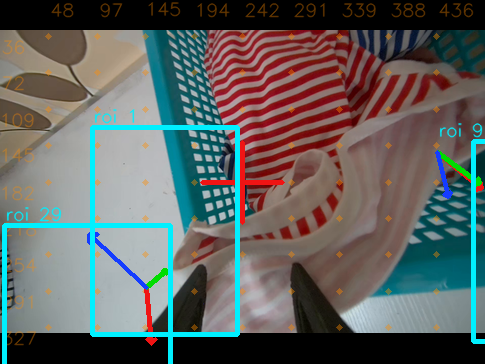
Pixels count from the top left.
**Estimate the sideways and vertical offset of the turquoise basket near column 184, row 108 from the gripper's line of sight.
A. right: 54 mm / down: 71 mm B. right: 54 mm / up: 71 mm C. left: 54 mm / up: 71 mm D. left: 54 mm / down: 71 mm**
C

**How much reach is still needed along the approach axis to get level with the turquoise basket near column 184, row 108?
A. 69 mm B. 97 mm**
B

